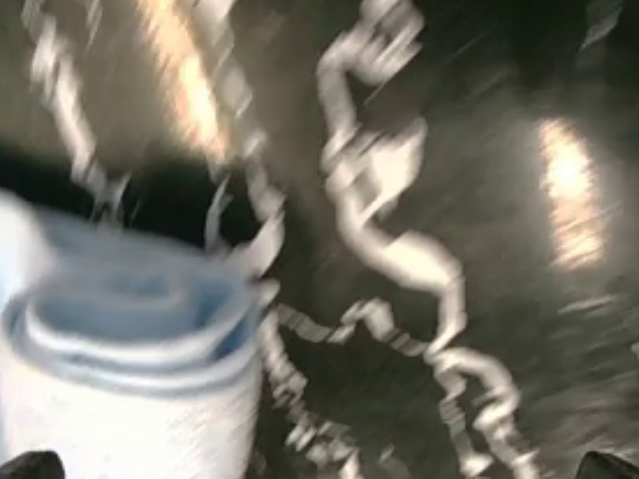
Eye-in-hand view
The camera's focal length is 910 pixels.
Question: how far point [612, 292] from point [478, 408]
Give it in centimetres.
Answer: 5.2

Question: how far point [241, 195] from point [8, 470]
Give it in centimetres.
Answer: 12.2

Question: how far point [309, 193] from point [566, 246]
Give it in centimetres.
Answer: 6.7

